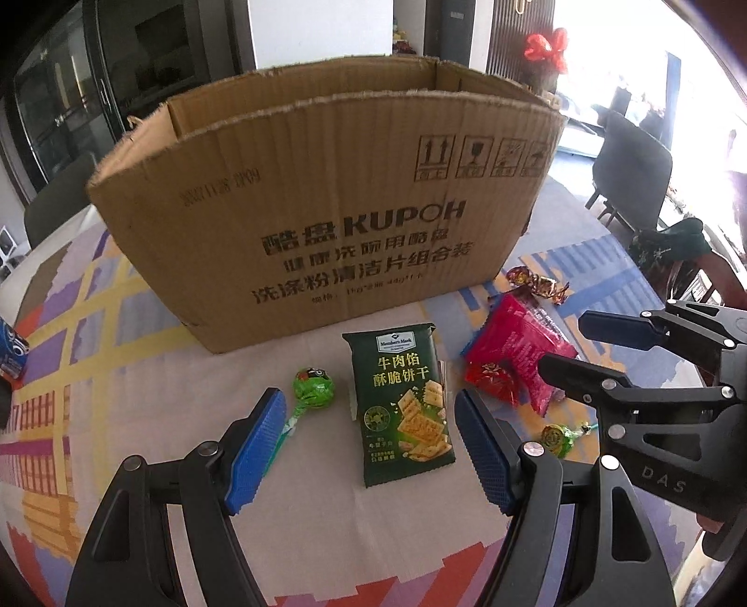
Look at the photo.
the green cracker packet located at (400, 395) grip opening (m)	0.05
more distant of the cardboard box located at (284, 201) / the green cracker packet located at (400, 395)	green cracker packet
